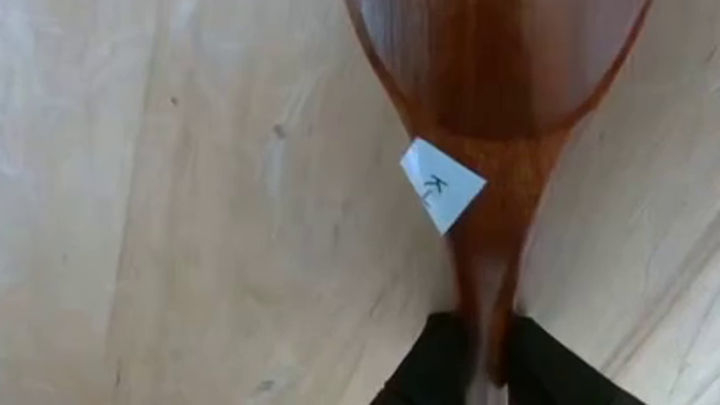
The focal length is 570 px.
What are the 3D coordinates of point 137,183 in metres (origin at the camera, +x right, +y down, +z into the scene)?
(-0.032, -0.003, 0.089)

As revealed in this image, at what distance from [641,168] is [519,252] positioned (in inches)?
0.89

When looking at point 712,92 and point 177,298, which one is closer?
point 712,92

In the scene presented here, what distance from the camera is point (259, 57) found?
0.078 m

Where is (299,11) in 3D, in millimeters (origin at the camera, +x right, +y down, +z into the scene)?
(-7, -24, 75)

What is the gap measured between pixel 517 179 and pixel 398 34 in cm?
2.7

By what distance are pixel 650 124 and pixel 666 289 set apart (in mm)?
30

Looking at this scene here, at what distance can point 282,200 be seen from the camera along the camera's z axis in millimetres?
88

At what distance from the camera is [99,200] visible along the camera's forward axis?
91 millimetres

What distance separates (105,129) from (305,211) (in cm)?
3.0

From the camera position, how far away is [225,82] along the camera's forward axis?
3.16 inches

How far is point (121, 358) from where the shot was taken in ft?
0.345

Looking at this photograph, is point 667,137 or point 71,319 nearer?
point 667,137

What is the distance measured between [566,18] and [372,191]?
3.6cm

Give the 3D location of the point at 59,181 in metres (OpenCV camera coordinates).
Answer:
(-0.044, -0.003, 0.090)

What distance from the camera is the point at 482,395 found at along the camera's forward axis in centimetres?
7.2

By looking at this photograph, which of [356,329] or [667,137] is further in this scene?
[356,329]

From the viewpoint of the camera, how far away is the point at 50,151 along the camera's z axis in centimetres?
8.7

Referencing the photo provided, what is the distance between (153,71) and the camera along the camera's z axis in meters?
0.080

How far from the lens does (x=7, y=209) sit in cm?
9.3

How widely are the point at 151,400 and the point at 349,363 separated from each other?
0.127 ft
